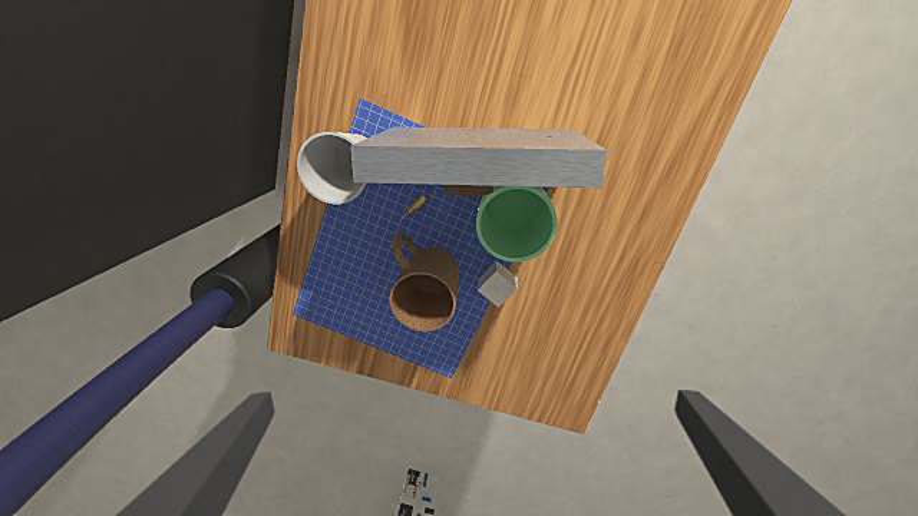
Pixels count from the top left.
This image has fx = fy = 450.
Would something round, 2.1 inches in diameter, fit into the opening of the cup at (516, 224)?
Yes
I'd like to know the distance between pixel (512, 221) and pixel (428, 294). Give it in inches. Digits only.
6.1
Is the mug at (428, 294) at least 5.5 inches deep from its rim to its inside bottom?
No
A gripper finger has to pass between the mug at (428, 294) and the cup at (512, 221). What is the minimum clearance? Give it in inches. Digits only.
2.4
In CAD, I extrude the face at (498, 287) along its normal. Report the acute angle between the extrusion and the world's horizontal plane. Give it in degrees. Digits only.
90
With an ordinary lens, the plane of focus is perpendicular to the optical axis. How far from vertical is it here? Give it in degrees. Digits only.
68
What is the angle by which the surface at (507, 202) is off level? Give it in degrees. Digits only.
0
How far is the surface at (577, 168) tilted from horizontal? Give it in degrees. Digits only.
0
